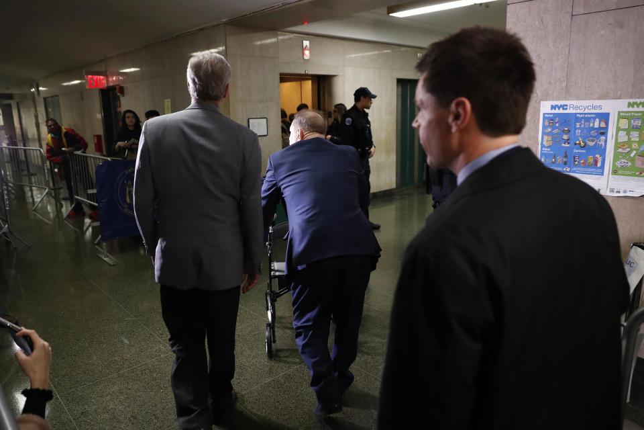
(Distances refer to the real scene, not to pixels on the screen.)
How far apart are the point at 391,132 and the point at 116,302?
6.98 meters

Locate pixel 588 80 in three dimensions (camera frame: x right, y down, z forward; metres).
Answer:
(1.79, -0.90, 2.88)

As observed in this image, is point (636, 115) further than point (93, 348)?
No

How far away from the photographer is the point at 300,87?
366 inches

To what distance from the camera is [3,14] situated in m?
6.23

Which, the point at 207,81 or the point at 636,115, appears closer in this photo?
the point at 207,81

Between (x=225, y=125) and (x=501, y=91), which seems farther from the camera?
(x=225, y=125)

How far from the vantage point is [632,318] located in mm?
1753

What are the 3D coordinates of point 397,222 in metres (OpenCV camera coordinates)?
(1.24, 0.12, 7.07)

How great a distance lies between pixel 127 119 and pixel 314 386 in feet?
18.9

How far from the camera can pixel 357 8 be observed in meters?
5.51

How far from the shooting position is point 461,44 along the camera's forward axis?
0.87 metres

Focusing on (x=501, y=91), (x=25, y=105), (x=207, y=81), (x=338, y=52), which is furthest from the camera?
(x=25, y=105)

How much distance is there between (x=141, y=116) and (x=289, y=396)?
25.4 feet

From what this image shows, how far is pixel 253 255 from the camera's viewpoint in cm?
229

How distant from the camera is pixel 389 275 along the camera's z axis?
4766 millimetres

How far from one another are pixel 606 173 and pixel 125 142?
20.2ft

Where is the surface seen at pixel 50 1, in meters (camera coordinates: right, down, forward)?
(-3.44, -2.71, 5.44)

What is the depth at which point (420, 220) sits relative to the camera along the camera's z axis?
7.10 m

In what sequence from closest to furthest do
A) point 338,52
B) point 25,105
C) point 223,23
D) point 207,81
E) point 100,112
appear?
point 207,81 → point 223,23 → point 338,52 → point 100,112 → point 25,105

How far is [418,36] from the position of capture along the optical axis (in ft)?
31.1

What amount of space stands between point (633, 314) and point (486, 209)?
4.60 feet

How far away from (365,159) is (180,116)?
4.61m
